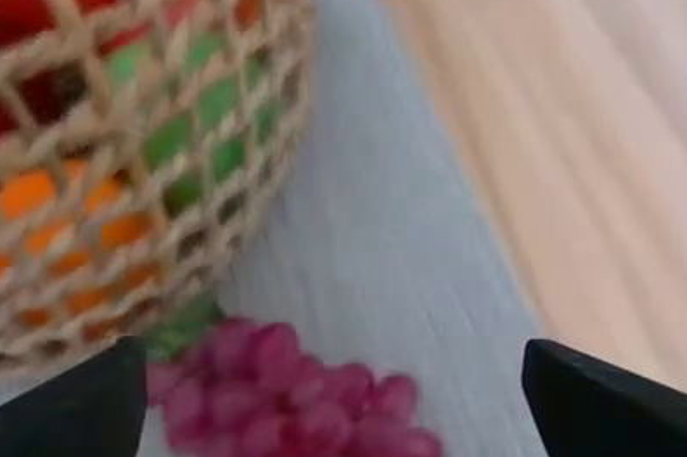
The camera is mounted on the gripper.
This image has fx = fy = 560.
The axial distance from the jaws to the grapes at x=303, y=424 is 2.3 inches.
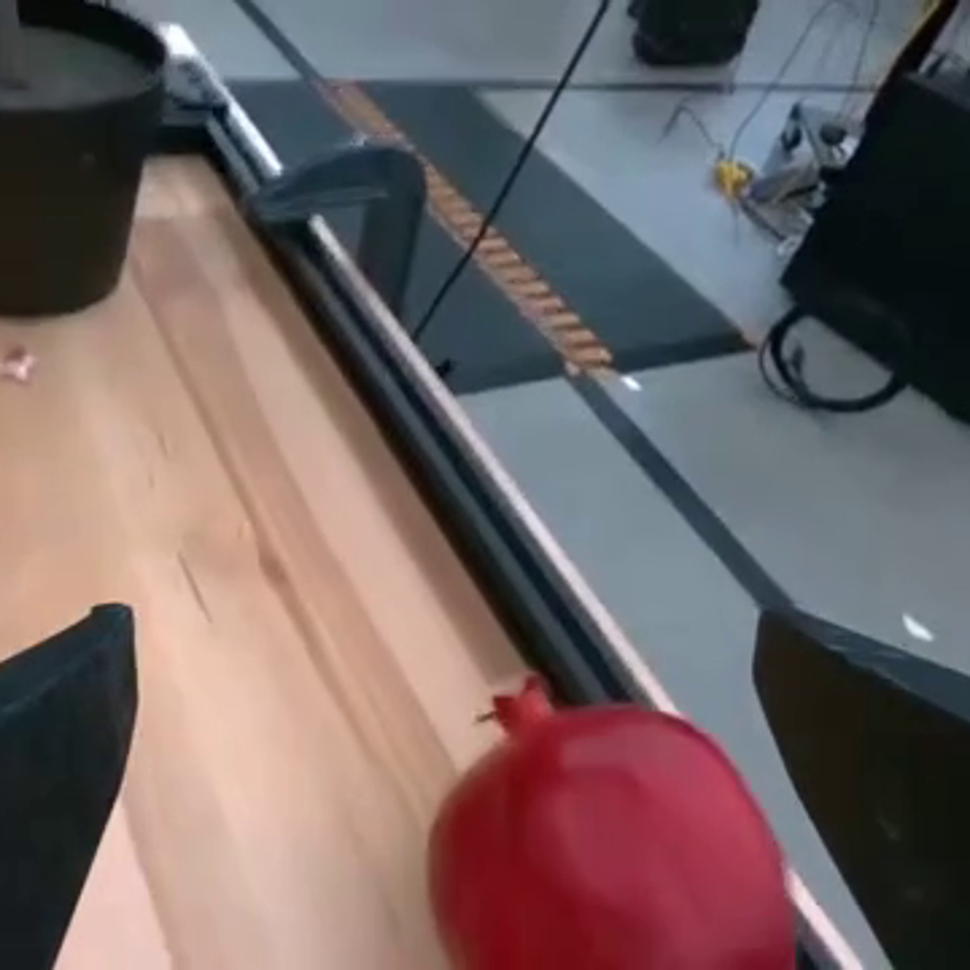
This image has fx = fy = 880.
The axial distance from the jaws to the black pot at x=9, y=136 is 8.7 inches.
